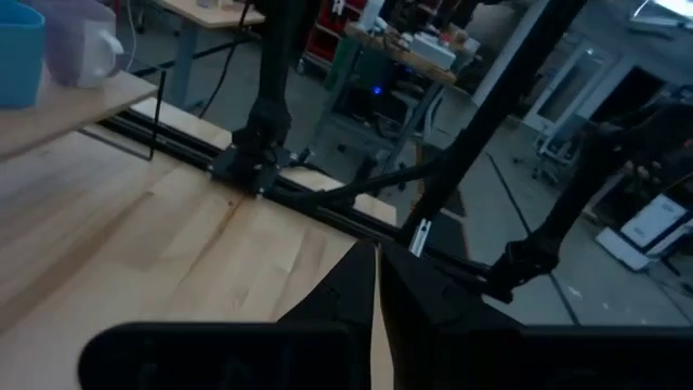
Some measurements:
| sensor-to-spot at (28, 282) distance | 0.41 m |
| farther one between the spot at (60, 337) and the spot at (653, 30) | the spot at (653, 30) |
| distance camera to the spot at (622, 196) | 3.91 m |
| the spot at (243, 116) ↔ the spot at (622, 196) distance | 4.12 m |
